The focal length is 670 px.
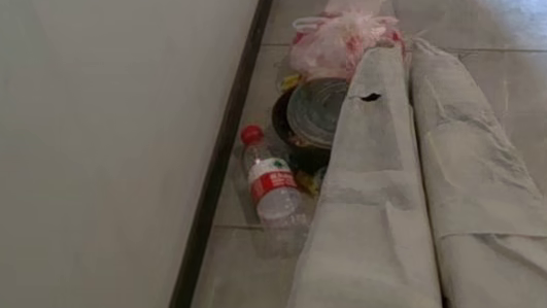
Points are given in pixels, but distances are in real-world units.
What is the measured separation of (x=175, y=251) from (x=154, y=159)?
14.5 cm

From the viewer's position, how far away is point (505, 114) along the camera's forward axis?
1.046 metres

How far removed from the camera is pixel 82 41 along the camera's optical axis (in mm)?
581

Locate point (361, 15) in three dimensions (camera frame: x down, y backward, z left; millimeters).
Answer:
(-228, -1086, -146)

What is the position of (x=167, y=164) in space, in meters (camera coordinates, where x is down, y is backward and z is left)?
(0.010, -0.805, 0.121)

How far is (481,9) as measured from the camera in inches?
48.54

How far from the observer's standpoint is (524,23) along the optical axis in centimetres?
119.6

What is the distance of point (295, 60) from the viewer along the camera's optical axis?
3.528ft

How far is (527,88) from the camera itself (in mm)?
1075

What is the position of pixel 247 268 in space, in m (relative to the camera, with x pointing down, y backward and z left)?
(0.148, -0.907, 0.031)

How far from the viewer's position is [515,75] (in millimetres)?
1102

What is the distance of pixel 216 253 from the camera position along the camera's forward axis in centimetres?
92.9

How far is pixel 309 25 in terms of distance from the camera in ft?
3.584
